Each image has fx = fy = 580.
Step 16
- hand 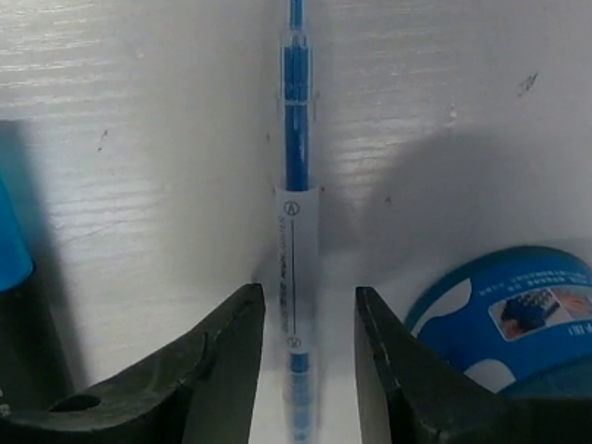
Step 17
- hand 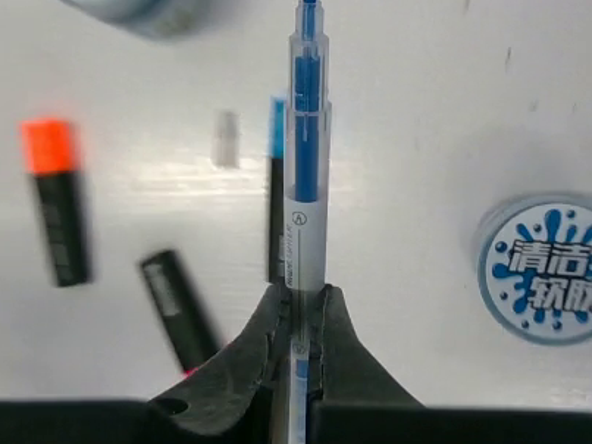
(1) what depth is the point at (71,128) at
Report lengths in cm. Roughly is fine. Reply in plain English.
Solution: Looking through the camera, the point at (71,128) is about 37cm away.
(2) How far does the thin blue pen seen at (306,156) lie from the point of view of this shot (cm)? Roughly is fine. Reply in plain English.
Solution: The thin blue pen seen at (306,156) is at a depth of 12cm.
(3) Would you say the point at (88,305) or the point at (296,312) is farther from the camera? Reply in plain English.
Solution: Out of the point at (88,305) and the point at (296,312), the one further from the camera is the point at (88,305).
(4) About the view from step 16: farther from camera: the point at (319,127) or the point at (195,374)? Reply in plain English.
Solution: Of the point at (319,127) and the point at (195,374), the more distant from the viewpoint is the point at (319,127).
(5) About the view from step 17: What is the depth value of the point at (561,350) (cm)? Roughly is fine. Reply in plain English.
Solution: In camera coordinates, the point at (561,350) has a depth of 30cm.
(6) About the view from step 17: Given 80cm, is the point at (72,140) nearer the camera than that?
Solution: yes
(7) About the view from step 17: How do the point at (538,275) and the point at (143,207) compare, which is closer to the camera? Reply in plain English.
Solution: From the camera's viewpoint, the closer of the point at (538,275) and the point at (143,207) is the point at (538,275).
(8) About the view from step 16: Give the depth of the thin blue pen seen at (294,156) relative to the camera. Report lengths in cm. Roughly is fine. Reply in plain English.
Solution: The estimated depth of the thin blue pen seen at (294,156) from the camera is 13cm.
